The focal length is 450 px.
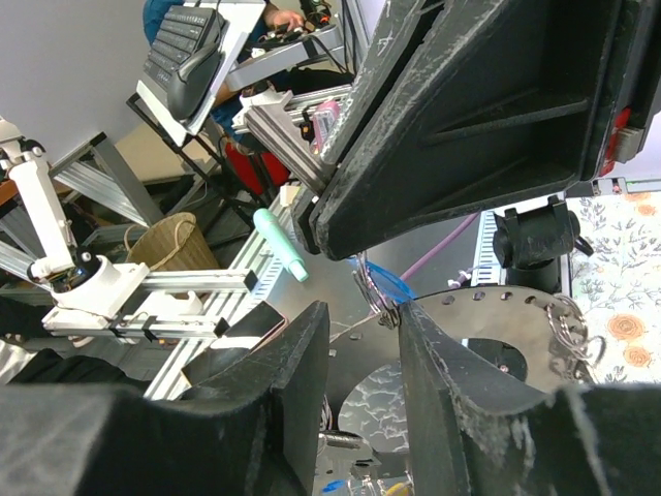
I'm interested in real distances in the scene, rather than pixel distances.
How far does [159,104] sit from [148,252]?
1.625m

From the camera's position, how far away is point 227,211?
9.474 feet

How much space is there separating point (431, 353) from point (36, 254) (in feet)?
6.956

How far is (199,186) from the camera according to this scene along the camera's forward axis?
2759 mm

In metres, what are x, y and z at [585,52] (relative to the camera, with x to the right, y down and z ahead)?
(0.063, -0.049, 0.106)

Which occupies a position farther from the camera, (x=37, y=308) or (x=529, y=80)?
(x=37, y=308)

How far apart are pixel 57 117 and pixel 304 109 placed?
122.0 cm

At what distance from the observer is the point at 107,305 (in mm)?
843

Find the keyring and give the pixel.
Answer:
(486,315)

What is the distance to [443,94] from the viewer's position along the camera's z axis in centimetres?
10.3

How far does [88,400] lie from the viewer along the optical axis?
34 mm

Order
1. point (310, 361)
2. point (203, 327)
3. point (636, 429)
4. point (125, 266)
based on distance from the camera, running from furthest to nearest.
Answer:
point (125, 266) > point (203, 327) > point (310, 361) > point (636, 429)

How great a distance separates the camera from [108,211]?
274.9 centimetres

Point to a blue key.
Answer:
[390,282]

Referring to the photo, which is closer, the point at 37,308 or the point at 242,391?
the point at 242,391

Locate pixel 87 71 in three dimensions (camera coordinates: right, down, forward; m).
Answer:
(-1.067, -0.776, 2.051)

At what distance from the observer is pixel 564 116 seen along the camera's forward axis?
0.388 feet

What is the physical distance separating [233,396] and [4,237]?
7.694 feet

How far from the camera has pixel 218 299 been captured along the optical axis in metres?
0.804
